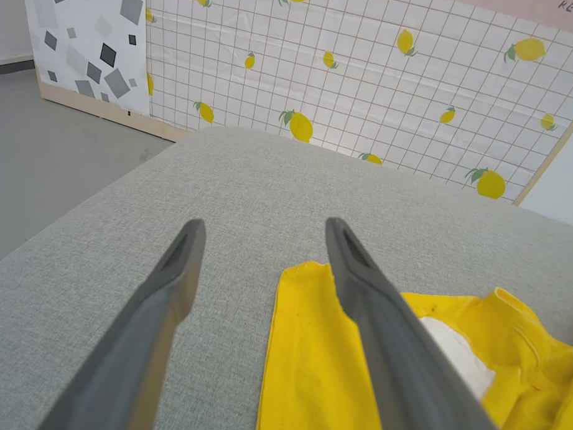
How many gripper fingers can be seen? Two fingers
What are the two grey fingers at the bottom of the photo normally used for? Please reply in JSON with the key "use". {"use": "gripping and picking up objects"}
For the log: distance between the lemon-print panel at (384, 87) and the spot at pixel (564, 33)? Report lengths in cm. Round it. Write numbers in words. forty centimetres
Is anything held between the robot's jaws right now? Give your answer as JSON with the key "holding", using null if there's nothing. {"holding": null}
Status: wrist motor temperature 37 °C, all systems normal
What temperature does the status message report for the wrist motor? 37 °C
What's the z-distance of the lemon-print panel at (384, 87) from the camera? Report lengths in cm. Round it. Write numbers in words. eighty-five centimetres
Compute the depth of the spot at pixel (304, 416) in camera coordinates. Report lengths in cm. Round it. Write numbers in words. seventeen centimetres
